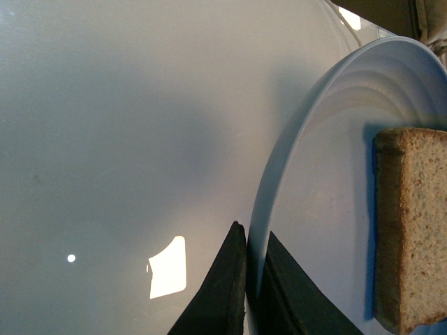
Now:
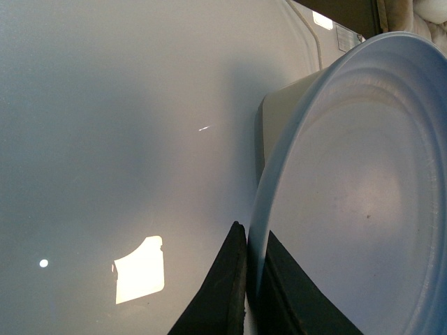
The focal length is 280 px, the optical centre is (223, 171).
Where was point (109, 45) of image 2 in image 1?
[167, 55]
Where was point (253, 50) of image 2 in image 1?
[298, 57]
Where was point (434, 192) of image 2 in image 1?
out of view
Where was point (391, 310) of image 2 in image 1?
out of view
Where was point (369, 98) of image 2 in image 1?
moved
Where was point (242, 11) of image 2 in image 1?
[288, 18]
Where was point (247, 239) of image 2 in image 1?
on the gripper
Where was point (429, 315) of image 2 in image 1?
out of view
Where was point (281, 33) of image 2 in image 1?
[325, 39]
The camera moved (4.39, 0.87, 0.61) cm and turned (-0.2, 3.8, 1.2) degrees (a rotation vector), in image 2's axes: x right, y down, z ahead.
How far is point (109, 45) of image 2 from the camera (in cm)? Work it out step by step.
In image 1: (167, 55)
Lens distortion: small
Without the rotation = (167, 55) rotated by (0.2, -3.8, -1.2) degrees = (145, 53)
Shift in x = 145 − 109 = 36 px
Pixels from centre = 145 − 223 = -78 px
Depth = (focal length × move right − pixels from centre × move ahead) / shift = (280 × 4.39 − (-78) × 0.61) / 36 = (1229.2 − (-47.58)) / 36 = 1276.78 / 36 = 35.5 cm
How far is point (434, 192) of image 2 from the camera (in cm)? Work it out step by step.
In image 1: out of view, so can't triangulate
Estimated depth ≈ 18.8 cm
